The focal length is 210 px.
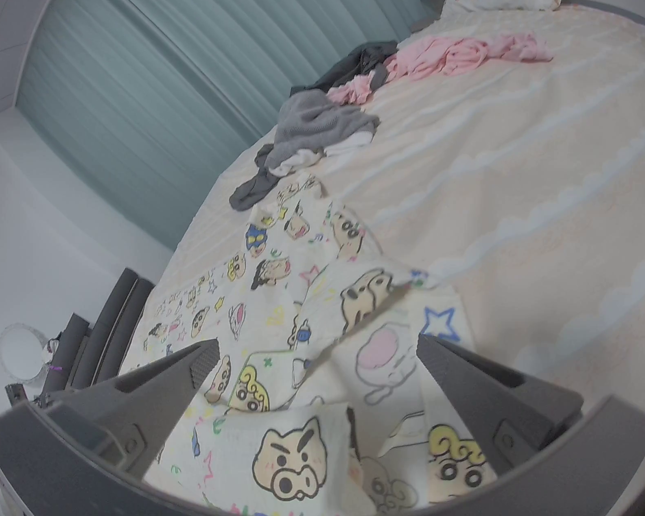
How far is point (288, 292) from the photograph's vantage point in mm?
205

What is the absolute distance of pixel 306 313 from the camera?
6.57 inches

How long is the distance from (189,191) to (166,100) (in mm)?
798

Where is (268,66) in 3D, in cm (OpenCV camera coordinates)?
(-33.8, -121.3, 99.7)

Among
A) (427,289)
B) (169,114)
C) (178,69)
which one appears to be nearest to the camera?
(427,289)

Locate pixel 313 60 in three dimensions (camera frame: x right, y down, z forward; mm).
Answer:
(-42, -1245, 1002)

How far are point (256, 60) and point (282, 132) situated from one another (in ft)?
3.896

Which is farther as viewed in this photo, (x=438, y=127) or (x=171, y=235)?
(x=171, y=235)

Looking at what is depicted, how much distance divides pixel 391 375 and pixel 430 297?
51 mm

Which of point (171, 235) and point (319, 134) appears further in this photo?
point (171, 235)

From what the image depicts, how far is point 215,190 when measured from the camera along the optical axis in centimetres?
100.8

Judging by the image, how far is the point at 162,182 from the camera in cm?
150.9

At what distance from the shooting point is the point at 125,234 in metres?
1.642

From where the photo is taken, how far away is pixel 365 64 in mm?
403

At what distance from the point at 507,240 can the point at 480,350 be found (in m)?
0.072

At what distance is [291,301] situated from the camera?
198mm

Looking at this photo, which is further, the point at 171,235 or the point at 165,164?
the point at 171,235

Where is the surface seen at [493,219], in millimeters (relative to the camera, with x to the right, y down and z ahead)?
(122, -25, 124)

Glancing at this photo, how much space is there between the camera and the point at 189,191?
1.618 meters

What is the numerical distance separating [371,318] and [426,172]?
147mm

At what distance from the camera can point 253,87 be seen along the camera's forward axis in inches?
42.68

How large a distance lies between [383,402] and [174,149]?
195.7cm

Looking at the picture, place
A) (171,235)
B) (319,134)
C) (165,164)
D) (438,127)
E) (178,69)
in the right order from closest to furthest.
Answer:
1. (438,127)
2. (319,134)
3. (178,69)
4. (165,164)
5. (171,235)
